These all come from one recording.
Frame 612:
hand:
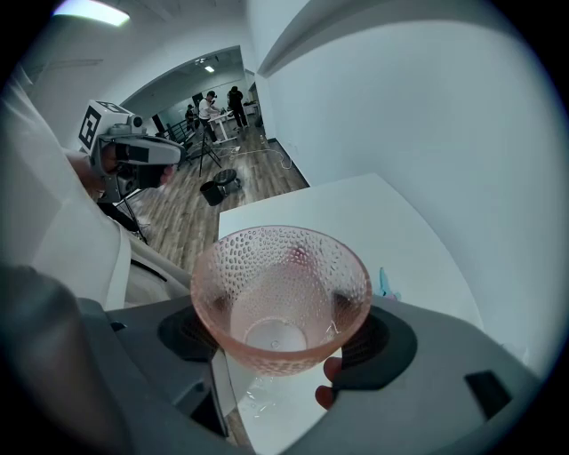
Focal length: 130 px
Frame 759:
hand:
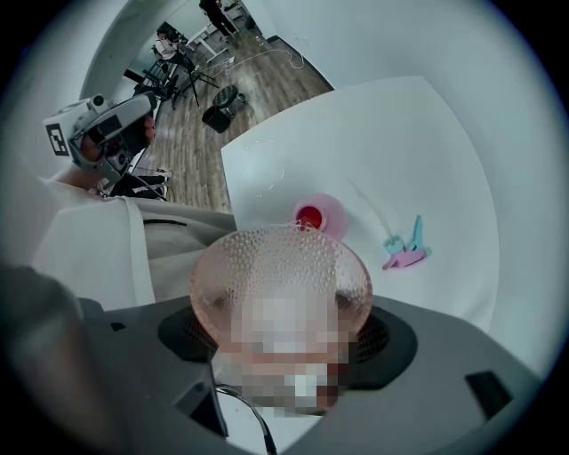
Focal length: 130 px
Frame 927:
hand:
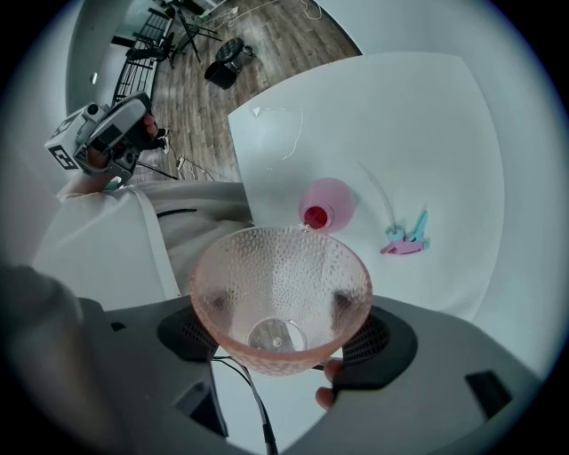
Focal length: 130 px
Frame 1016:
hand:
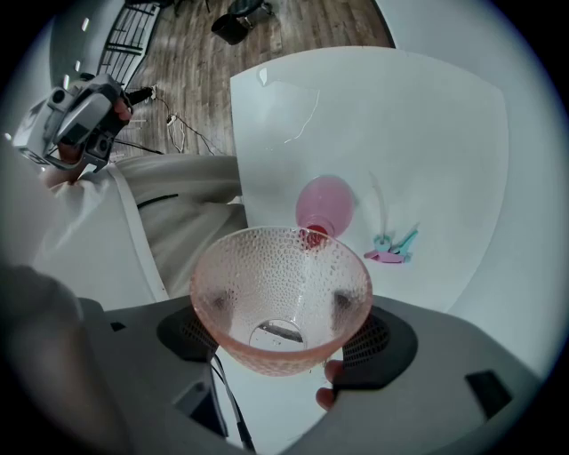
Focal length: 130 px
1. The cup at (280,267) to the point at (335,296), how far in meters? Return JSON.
{"result_m": 0.04}
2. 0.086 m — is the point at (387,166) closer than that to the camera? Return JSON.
{"result": false}
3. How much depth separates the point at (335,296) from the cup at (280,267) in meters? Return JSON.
{"result_m": 0.02}
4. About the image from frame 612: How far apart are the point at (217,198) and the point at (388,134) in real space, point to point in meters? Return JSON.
{"result_m": 1.81}
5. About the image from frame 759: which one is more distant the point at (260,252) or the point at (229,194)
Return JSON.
{"result": "point at (229,194)"}
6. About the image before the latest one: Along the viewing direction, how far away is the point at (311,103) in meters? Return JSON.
{"result_m": 0.20}
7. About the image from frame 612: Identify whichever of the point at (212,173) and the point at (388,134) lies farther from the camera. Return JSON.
{"result": "point at (212,173)"}
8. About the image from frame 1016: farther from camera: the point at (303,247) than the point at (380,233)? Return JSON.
{"result": false}
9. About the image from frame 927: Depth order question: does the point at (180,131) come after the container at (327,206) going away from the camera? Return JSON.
{"result": true}
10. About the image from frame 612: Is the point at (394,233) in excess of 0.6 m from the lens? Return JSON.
{"result": false}
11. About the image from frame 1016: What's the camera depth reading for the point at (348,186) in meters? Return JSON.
{"result_m": 0.22}
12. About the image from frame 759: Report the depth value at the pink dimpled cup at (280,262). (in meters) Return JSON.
{"result_m": 0.09}
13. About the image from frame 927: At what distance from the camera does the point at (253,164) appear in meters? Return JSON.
{"result_m": 0.29}
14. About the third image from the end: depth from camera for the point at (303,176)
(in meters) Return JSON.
{"result_m": 0.25}
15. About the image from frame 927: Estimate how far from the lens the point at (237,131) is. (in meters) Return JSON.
{"result_m": 0.28}
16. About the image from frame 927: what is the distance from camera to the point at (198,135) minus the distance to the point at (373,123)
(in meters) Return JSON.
{"result_m": 1.17}
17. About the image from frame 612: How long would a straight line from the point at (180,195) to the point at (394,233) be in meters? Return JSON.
{"result_m": 2.78}
